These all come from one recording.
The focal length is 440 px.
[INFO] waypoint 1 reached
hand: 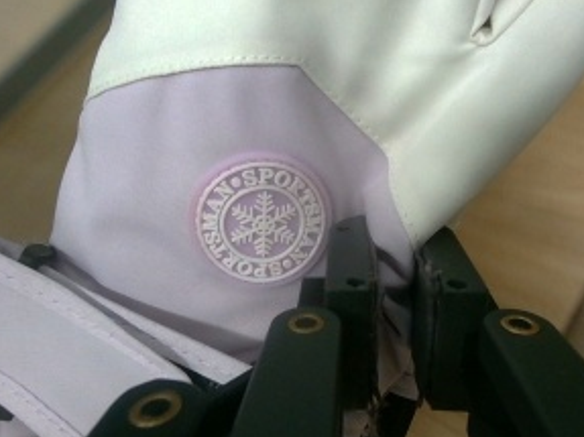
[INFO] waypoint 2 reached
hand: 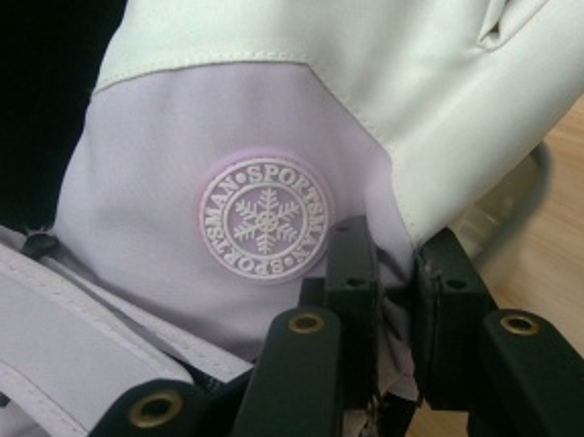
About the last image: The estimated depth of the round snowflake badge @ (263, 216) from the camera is 0.086 metres.
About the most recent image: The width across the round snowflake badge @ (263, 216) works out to 0.026 metres.
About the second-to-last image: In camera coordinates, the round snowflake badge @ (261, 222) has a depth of 0.085 metres.
